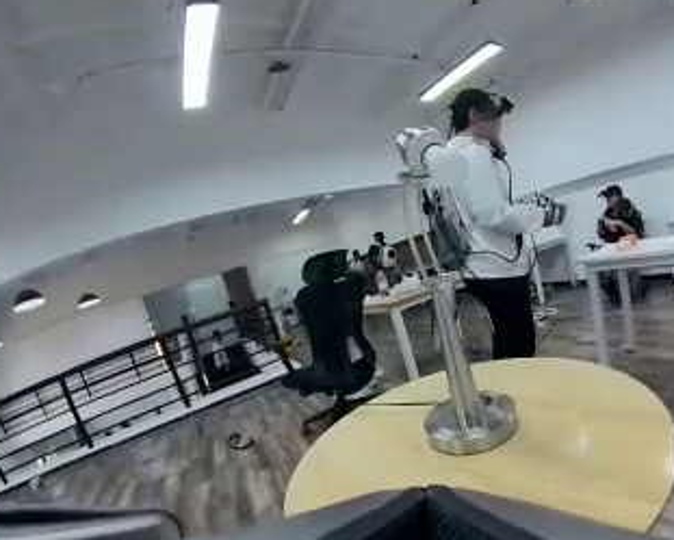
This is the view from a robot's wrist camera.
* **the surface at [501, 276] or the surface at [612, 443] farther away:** surface at [501, 276]
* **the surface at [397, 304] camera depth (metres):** 2.12
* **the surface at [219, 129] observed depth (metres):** 4.24
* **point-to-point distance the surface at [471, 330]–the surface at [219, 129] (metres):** 4.03
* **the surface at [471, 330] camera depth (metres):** 3.48
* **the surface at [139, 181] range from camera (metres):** 3.84
